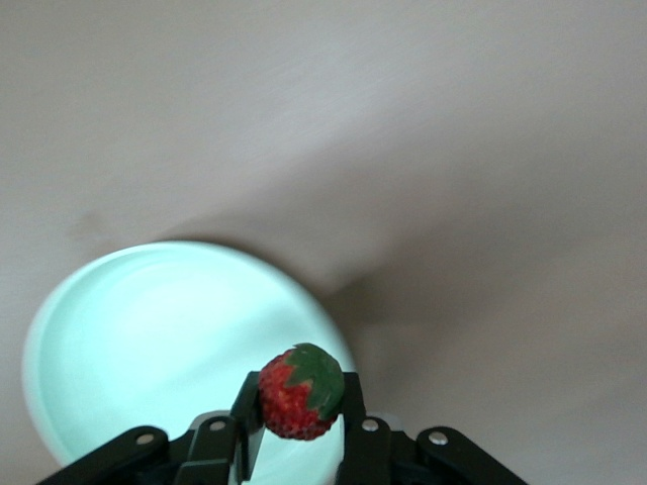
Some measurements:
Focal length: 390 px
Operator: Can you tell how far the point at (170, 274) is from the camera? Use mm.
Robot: 234
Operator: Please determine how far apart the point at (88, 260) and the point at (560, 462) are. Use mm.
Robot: 338
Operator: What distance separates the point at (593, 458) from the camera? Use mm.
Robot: 259
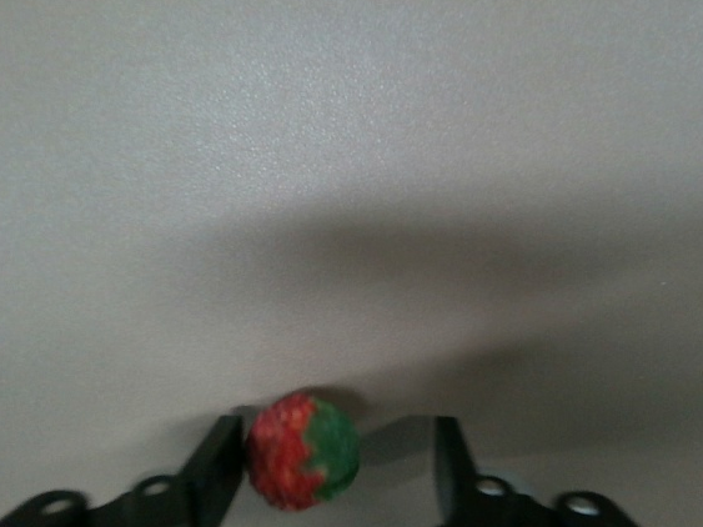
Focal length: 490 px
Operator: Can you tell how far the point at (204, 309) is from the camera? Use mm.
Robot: 154
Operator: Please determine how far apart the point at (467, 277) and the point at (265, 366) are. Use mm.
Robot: 70
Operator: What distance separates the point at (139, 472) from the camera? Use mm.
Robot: 165
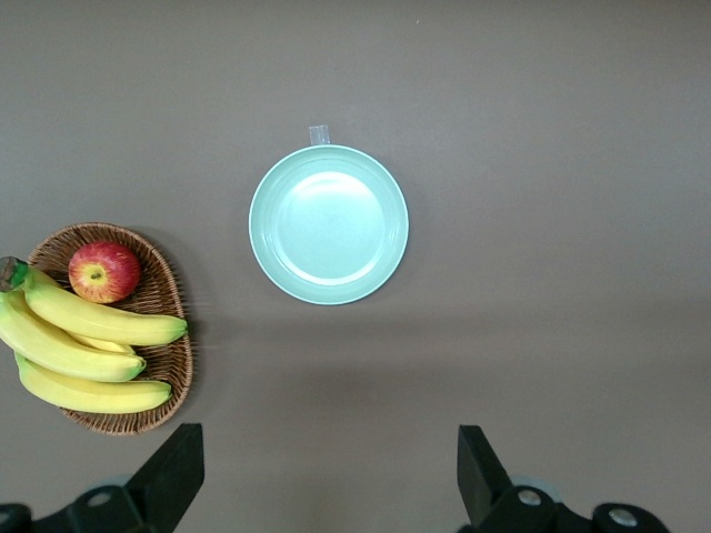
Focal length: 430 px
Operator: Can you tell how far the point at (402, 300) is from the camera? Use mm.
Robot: 565
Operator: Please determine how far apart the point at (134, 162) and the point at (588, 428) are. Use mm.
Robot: 698
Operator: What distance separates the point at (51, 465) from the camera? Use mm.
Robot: 608
